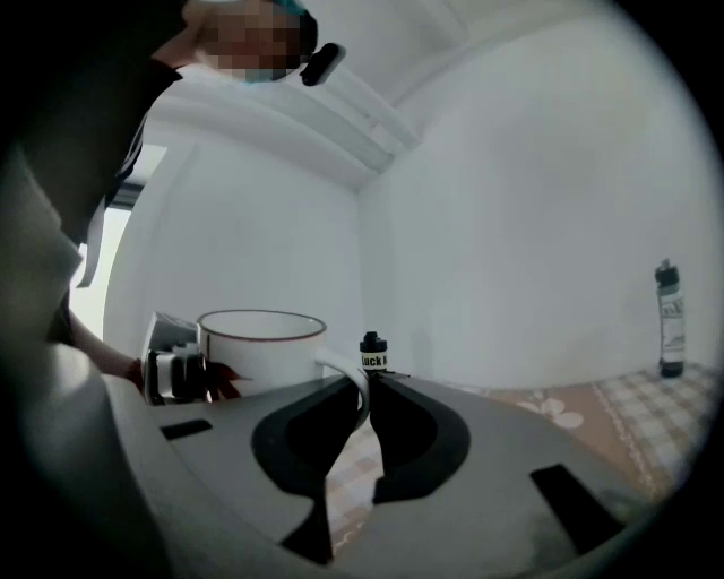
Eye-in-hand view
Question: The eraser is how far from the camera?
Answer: Eraser not visible

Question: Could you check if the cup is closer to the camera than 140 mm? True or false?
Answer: True

